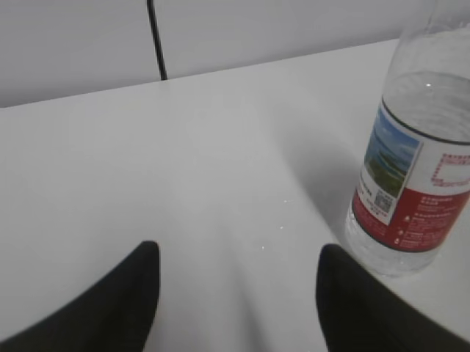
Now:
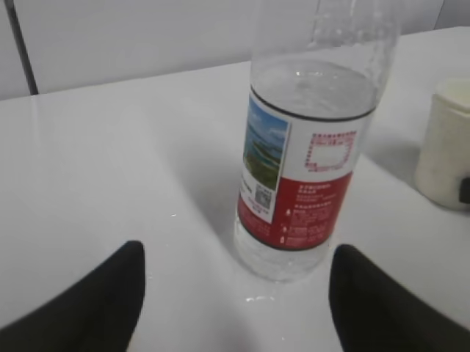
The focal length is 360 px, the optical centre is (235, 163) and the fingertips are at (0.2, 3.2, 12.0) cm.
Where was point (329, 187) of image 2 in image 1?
[451, 200]
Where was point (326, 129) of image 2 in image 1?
[457, 151]
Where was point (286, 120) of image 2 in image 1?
[417, 139]
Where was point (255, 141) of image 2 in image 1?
[382, 153]
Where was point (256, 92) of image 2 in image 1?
[388, 109]
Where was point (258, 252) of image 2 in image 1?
[371, 247]
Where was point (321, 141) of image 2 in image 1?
[451, 160]
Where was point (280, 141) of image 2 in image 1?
[409, 156]
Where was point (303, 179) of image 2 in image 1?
[427, 191]
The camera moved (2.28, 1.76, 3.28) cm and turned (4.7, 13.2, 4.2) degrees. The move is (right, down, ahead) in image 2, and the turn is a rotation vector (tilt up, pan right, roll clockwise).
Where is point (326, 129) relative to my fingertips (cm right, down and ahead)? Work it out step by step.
Same point in image 1: (457, 151)
Lens distortion: small
Without the rotation = (457, 151) rotated by (-4.7, -13.2, -4.2) degrees = (355, 169)
Parallax in y = 169 - 129 = 40 px
Pixels from centre = 169 - 163 = 6 px
Depth = (focal length * move down - pixels from centre * move ahead) / parallax = (360 * 1.76 - 6 * 3.28) / 40 = (633.6 - 19.68) / 40 = 613.92 / 40 = 15.3 cm
Right of the camera = (x - centre x) * depth / focal length = (326 - 235) * 15.3 / 360 = 3.9 cm
Down from the camera = (y - centre y) * depth / focal length = (129 - 163) * 15.3 / 360 = -1.4 cm
From the fingertips = (right, down, depth) - fingertips = (3.9, -1.4, 15.3) - (0.2, 3.2, 12.0) = (3.7, -4.6, 3.3) cm
Between the fingers? no
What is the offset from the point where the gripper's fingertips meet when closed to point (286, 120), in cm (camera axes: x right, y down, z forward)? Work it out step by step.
Same point in image 1: (417, 139)
Lens distortion: small
Without the rotation = (417, 139) rotated by (-4.7, -13.2, -4.2) degrees = (321, 160)
Parallax in y = 160 - 120 = 40 px
Pixels from centre = 160 - 163 = -3 px
Depth = (focal length * move down - pixels from centre * move ahead) / parallax = (360 * 1.76 - (-3) * 3.28) / 40 = (633.6 - (-9.84)) / 40 = 643.44 / 40 = 16.1 cm
Right of the camera = (x - centre x) * depth / focal length = (286 - 235) * 16.1 / 360 = 2.3 cm
Down from the camera = (y - centre y) * depth / focal length = (120 - 163) * 16.1 / 360 = -1.9 cm
From the fingertips = (right, down, depth) - fingertips = (2.3, -1.9, 16.1) - (0.2, 3.2, 12.0) = (2.1, -5.1, 4.1) cm
Between the fingers? no
